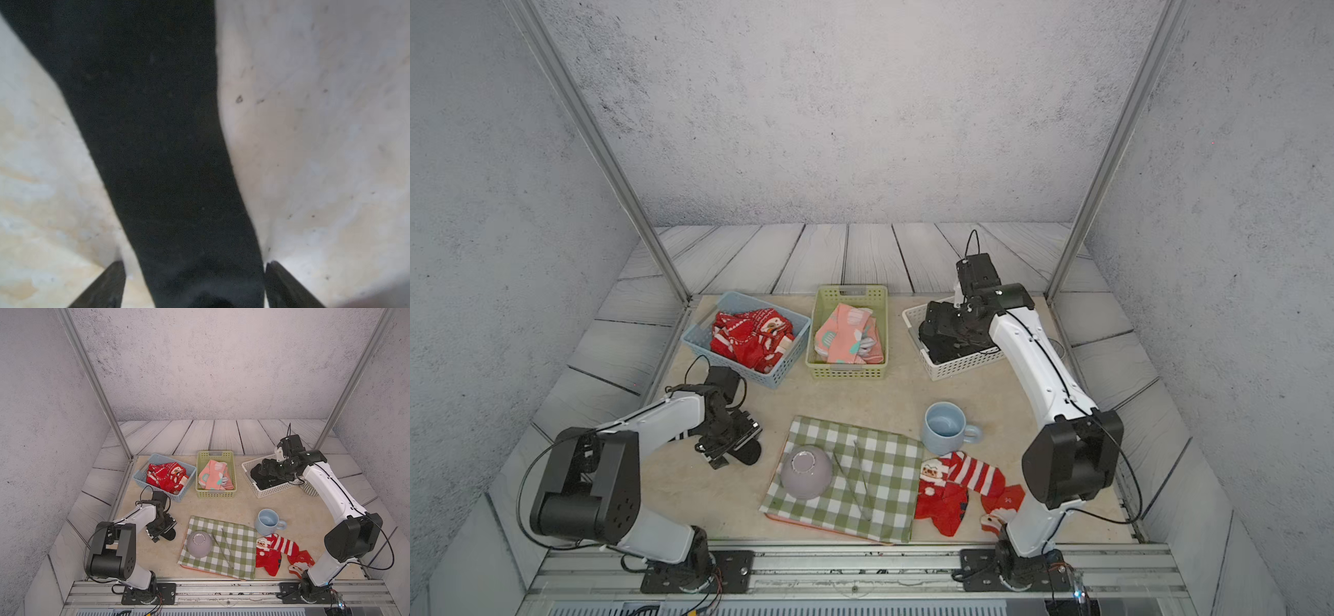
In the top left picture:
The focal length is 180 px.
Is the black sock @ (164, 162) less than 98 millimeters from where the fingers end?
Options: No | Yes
Yes
